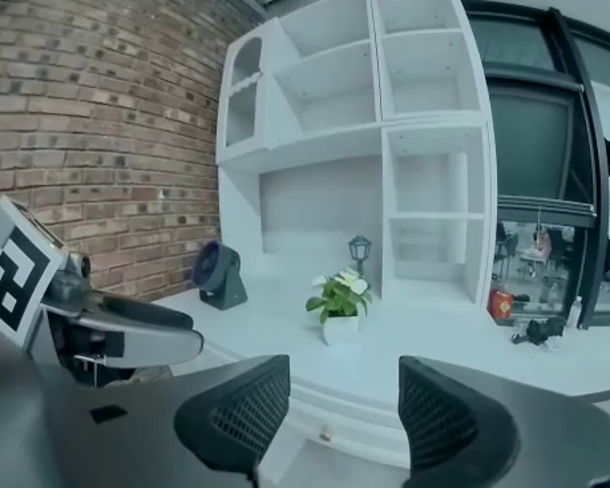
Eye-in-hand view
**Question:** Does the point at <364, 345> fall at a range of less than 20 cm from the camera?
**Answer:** nope

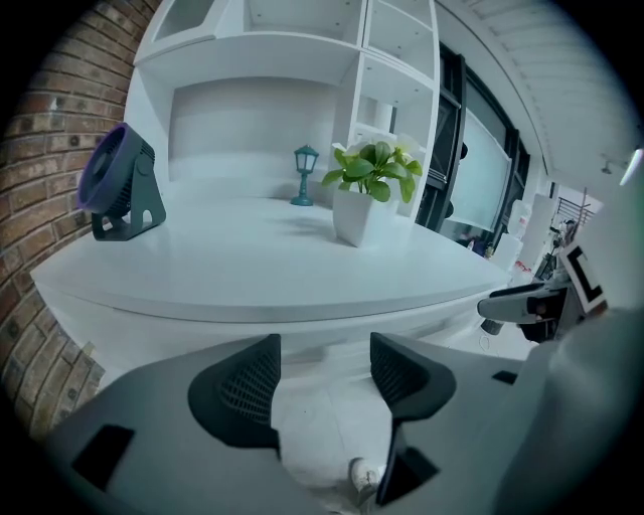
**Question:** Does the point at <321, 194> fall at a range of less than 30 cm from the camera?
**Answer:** nope

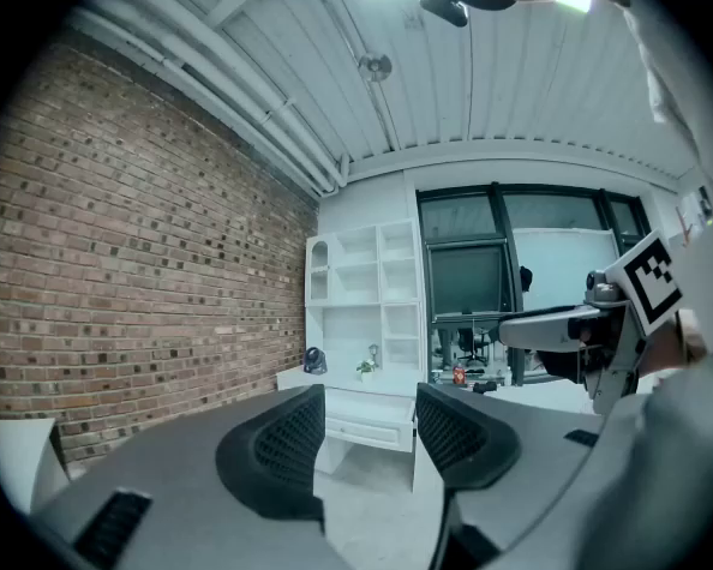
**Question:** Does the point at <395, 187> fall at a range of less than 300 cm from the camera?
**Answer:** yep

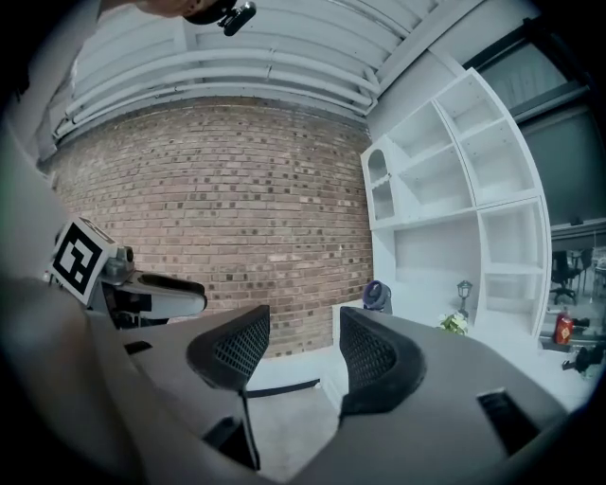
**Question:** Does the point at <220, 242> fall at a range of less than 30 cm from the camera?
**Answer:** nope

